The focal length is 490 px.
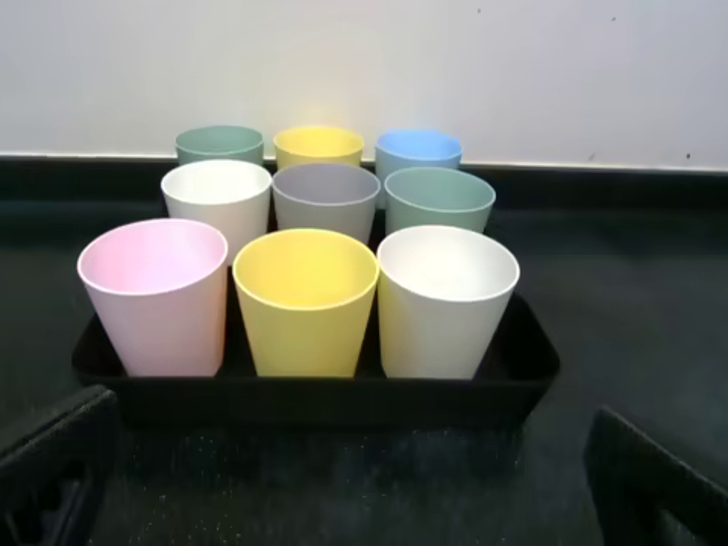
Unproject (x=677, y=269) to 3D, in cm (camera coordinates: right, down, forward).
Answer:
(28.3, -0.3, 46.5)

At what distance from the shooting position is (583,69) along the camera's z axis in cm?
47.5

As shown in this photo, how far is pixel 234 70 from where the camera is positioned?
1.485ft

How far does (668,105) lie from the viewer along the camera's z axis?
50.6cm

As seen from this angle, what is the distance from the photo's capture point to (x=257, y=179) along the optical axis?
36.5 centimetres

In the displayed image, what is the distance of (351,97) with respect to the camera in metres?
0.473

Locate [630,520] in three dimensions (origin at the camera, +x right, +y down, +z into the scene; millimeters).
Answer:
(43, 40, 82)

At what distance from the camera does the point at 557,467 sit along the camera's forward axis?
26.6 cm

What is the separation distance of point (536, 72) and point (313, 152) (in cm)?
22.2

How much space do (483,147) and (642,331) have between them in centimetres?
23.3

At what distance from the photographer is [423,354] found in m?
0.270

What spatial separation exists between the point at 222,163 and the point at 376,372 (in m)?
0.195

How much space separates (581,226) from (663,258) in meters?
0.080

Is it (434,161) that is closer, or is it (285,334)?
(285,334)

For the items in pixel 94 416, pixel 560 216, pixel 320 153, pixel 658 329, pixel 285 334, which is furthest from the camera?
pixel 560 216

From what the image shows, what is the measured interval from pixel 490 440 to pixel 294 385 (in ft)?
0.375

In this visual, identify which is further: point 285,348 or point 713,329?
point 713,329

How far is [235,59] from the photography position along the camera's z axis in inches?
17.62

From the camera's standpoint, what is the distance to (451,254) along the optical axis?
1.019 ft

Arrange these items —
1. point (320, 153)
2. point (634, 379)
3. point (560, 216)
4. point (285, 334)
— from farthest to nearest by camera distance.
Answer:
point (560, 216) > point (320, 153) > point (634, 379) > point (285, 334)

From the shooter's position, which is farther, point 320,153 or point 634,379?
point 320,153

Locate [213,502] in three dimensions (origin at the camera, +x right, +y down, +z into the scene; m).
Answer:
(-0.073, 0.111, 0.231)

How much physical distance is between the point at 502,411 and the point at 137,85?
42.8 centimetres
